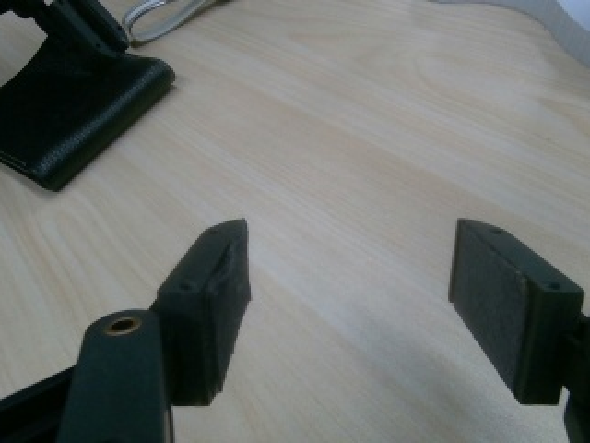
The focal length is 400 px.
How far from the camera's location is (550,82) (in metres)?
0.191

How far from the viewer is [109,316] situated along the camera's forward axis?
0.067 m

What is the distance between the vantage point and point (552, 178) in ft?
0.519

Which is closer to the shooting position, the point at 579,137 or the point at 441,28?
the point at 579,137

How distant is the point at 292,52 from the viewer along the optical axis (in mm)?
251

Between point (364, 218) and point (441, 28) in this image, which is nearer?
point (364, 218)

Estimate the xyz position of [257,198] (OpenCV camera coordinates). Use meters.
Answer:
(-0.017, -0.010, 0.184)

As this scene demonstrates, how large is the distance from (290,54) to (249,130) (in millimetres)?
70

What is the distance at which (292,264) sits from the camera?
6.29 inches

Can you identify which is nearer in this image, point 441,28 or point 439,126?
point 439,126

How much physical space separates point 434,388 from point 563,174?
0.104 m

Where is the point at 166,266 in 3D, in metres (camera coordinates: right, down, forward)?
(-0.054, 0.019, 0.172)

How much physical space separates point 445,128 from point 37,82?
247mm

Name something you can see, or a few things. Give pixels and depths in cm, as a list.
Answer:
- wallet [63,111]: 23.2 cm

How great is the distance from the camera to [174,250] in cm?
17.6

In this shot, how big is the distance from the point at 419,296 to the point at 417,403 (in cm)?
3.6

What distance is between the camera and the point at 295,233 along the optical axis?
0.552 feet

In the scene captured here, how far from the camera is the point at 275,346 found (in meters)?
0.141
